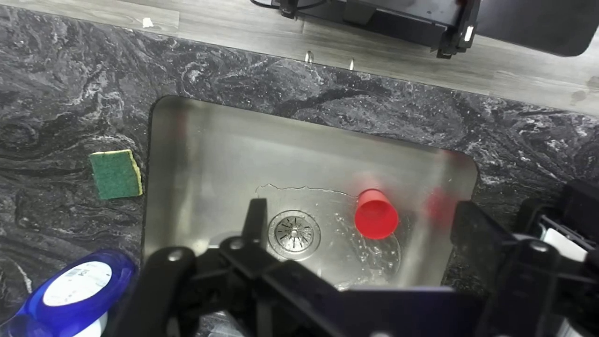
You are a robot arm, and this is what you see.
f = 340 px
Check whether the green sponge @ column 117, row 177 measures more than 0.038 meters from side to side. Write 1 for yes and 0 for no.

1

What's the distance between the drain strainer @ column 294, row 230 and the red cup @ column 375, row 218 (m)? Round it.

0.19 meters

